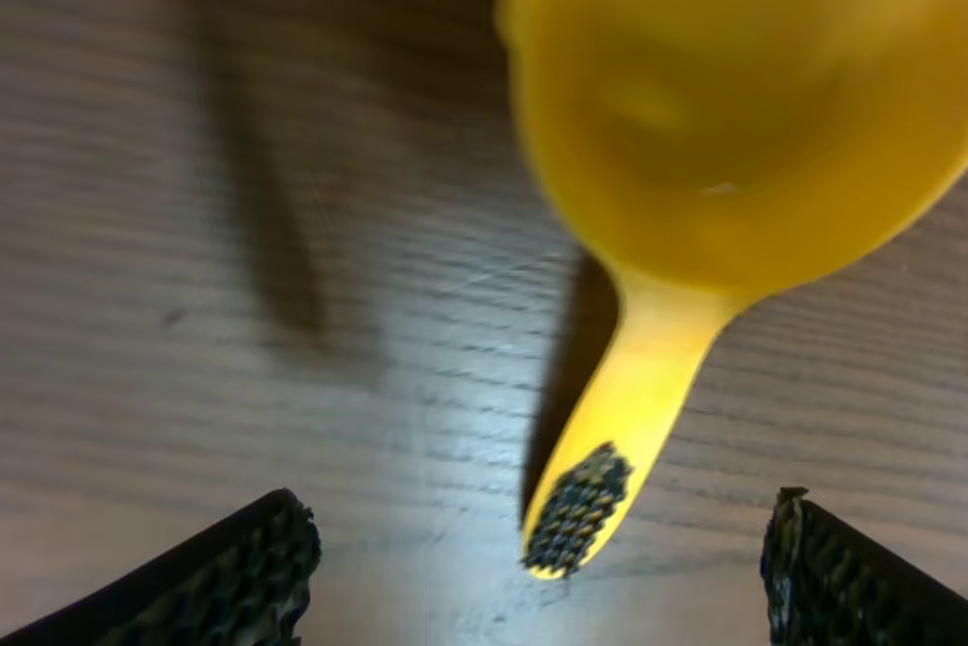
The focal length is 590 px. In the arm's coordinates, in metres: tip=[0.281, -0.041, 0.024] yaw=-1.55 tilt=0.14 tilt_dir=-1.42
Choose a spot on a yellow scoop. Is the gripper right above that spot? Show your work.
Yellow scoop: at (750, 129)
Going straight down, the gripper lands at: (517, 406)
Offset right in the image: about 0.040 m
Offset up in the image: about 0.059 m
Image right, in the arm's axes = (cos(yaw), sin(yaw)) = (cos(-1.55), sin(-1.55)) = (0.021, -1.000)
Image up, in the arm's axes = (-sin(yaw), cos(yaw)) = (1.000, 0.021)
Move = offset right * image right + offset up * image up = 0.040 * (0.021, -1.000) + 0.059 * (1.000, 0.021) = (0.060, -0.039) m
Goal = tip + move = (0.281, -0.041) + (0.060, -0.039) = (0.341, -0.080) m
Length of the move = sqrt(0.060^2 + (-0.039)^2) = 0.072 m
Lined up (within 0.02 m)? 0.072 >= 0.02, so no
